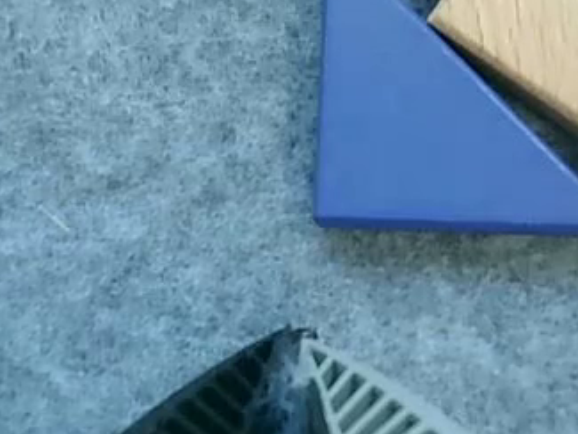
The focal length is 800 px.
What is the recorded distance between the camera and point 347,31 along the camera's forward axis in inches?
4.79

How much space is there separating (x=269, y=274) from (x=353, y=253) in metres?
0.01

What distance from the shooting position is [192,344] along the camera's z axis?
0.437 feet

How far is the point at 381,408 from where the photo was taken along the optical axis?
4.00 inches

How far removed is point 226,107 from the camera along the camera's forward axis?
13.4cm

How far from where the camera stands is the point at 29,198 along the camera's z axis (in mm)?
139

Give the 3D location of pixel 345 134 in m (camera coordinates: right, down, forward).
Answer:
(0.009, -0.012, 0.121)

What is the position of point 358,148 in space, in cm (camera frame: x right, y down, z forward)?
(1.0, -1.0, 12.0)

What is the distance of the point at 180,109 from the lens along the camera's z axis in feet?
0.44

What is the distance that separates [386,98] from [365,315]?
0.115 feet

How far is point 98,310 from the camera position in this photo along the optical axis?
0.14 m

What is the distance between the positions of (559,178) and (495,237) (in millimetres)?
15

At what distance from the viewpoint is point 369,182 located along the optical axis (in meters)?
0.12

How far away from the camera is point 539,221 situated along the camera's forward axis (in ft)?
0.38

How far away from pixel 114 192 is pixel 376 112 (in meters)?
0.05

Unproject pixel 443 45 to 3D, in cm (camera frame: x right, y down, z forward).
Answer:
(2.3, -2.6, 12.0)

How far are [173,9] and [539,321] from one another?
79mm
